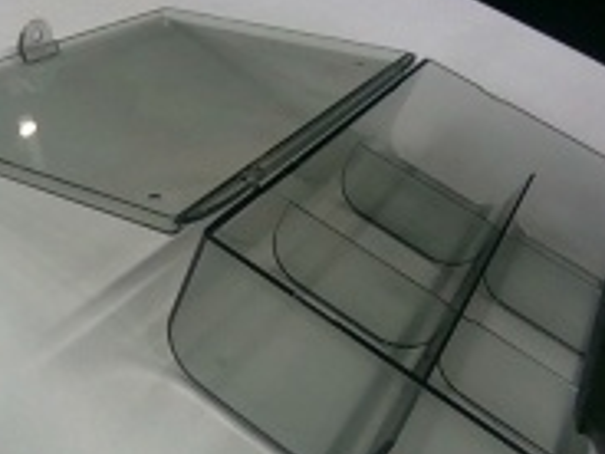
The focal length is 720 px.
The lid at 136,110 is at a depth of 28.0cm.
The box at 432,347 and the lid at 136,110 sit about 14.4cm from each other.
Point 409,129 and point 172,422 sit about 19.3cm from each other.
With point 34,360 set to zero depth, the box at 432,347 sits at 5.3cm.
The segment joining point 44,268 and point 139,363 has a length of 4.1cm.
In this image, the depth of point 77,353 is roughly 17.9cm.
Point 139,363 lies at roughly 18.5cm from the camera.
